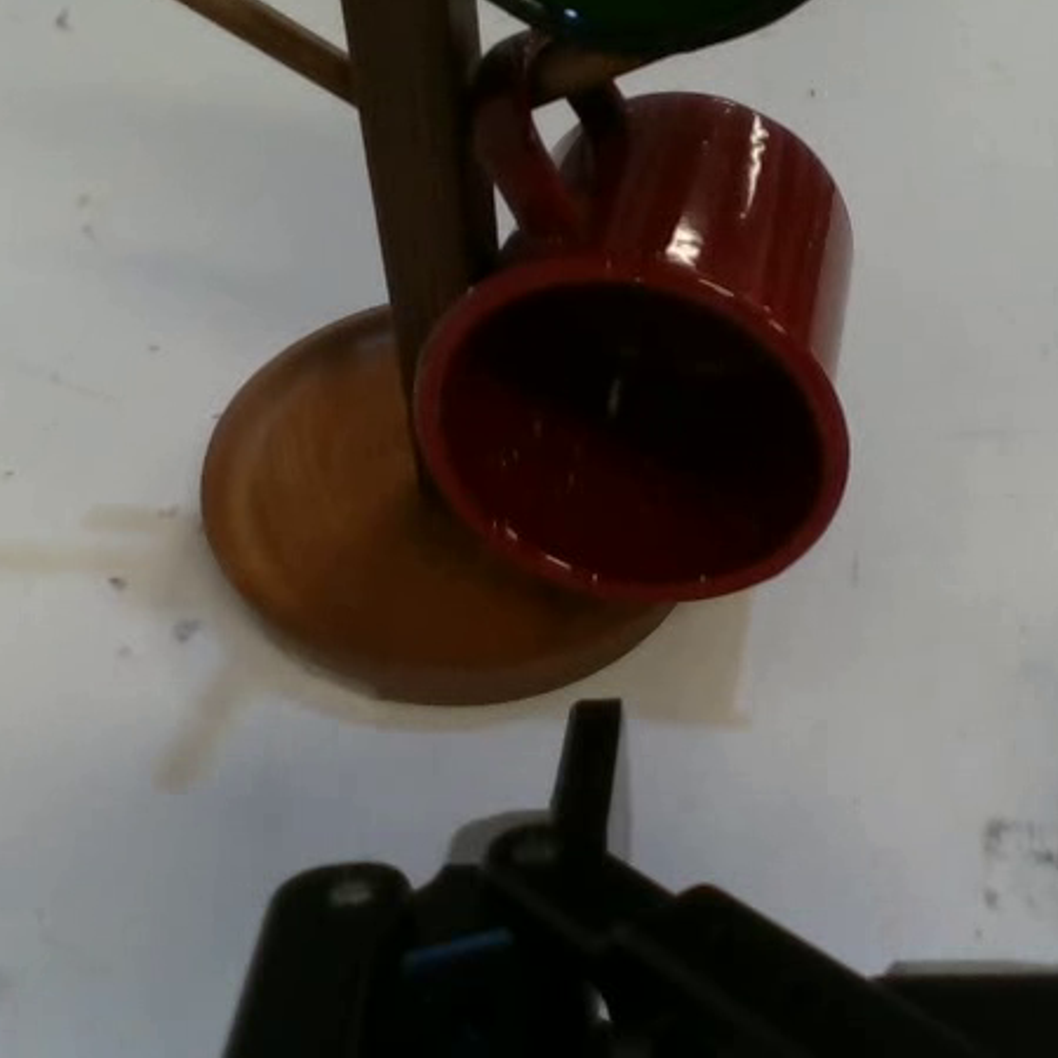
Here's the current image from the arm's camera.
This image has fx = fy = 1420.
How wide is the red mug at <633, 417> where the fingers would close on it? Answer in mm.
81
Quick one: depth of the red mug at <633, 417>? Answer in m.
0.389
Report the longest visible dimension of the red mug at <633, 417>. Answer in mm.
125
